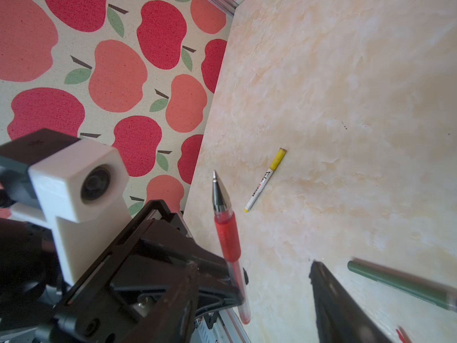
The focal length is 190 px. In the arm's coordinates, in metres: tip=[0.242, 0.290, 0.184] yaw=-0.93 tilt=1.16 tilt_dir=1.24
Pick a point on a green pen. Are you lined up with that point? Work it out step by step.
Green pen: at (444, 299)
Going straight down, the gripper lands at: (387, 258)
Error right in the picture ≈ 0.037 m
Error up in the picture ≈ -0.025 m
Picture right, in the arm's axes = (cos(yaw), sin(yaw)) = (cos(-0.93), sin(-0.93)) = (0.598, -0.802)
Picture up, in the arm's axes = (-sin(yaw), cos(yaw)) = (0.802, 0.598)
Move = error right · picture right + error up · picture up = 0.037 · (0.598, -0.802) + (-0.025) · (0.802, 0.598) = (0.002, -0.045) m
New position = tip + move = (0.242, 0.290) + (0.002, -0.045) = (0.244, 0.245) m
Length of the move = √(0.002² + (-0.045)²) = 0.045 m
Lined up (within 0.02 m)? 0.045 ≥ 0.02, so no
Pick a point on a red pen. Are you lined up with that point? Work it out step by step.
Red pen: at (225, 218)
Going straight down, the gripper lands at: (387, 258)
Error right in the picture ≈ 0.005 m (measured in the arm's xy plane; from this camera angle, the point appears left of the landing spot)
Error up in the picture ≈ 0.023 m
Picture right, in the arm's axes = (cos(yaw), sin(yaw)) = (cos(-0.93), sin(-0.93)) = (0.598, -0.802)
Picture up, in the arm's axes = (-sin(yaw), cos(yaw)) = (0.802, 0.598)
Move = error right · picture right + error up · picture up = 0.005 · (0.598, -0.802) + 0.023 · (0.802, 0.598) = (0.021, 0.010) m
New position = tip + move = (0.242, 0.290) + (0.021, 0.010) = (0.263, 0.300) m
Length of the move = √(0.021² + 0.010²) = 0.023 m
Lined up (within 0.02 m)? 0.023 ≥ 0.02, so no
